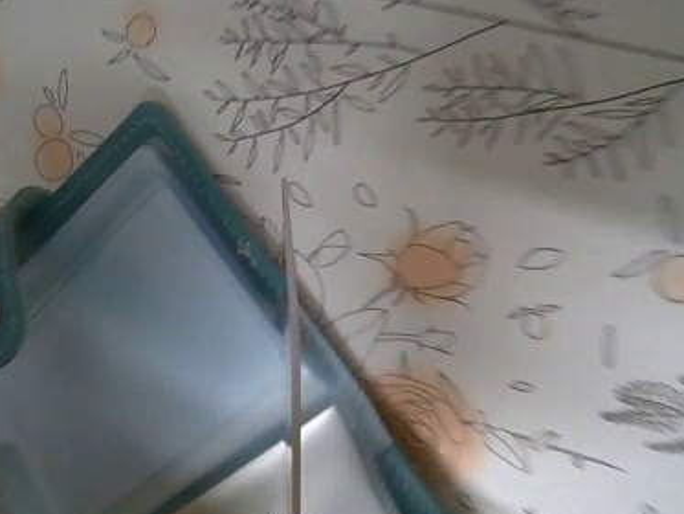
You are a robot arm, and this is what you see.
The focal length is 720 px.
Of the surface at [373, 456] and the surface at [584, 26], the one farther from the camera is the surface at [373, 456].
The estimated depth of the surface at [165, 307] from the camera is 0.18 m.
The distance between the camera and the surface at [338, 250] comes out to 0.16 m.
The surface at [604, 6] and the surface at [338, 250] sit about 0.07 m from each other.
From the lens, the surface at [604, 6] is about 0.14 m away.
From the look of it, the surface at [195, 360] is 0.18 m from the camera.
The depth of the surface at [0, 498] is 0.11 m.
